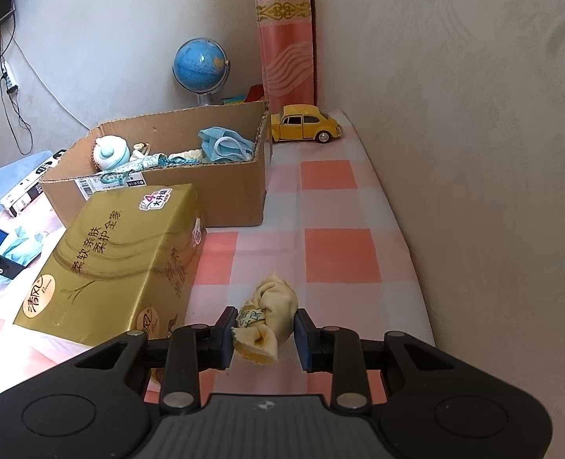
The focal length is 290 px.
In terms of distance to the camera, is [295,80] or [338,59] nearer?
[338,59]

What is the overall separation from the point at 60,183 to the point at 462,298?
332 mm

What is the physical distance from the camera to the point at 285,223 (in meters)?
0.250

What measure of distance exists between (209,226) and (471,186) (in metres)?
0.203

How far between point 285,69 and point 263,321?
75.7 centimetres

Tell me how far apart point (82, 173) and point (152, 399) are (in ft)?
0.916

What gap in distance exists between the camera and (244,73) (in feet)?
3.566

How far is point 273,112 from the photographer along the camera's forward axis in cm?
78.9

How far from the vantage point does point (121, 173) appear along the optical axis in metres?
0.212

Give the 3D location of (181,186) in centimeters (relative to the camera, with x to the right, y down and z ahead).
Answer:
(-7.2, -3.1, 19.9)

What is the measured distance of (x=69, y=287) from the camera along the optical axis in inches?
5.18

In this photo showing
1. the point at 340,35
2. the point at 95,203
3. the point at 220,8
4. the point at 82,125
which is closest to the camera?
the point at 95,203

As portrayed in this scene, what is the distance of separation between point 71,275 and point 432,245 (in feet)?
0.778

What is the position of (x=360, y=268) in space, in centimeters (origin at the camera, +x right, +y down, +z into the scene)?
(5.8, 2.8, 21.1)

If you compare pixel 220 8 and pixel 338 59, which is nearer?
pixel 338 59

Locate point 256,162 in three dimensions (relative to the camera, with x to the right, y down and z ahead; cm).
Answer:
(-1.8, -4.8, 20.7)

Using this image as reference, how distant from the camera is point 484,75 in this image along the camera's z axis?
0.110 m

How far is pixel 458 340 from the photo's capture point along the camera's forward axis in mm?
146

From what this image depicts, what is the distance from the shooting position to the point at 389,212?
0.841 feet

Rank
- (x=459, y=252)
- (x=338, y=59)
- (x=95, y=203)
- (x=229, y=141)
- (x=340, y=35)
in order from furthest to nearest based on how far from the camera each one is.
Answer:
(x=338, y=59), (x=340, y=35), (x=229, y=141), (x=95, y=203), (x=459, y=252)

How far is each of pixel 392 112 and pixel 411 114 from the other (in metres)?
0.045

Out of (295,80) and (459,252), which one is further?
(295,80)

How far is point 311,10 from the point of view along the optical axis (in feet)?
2.113
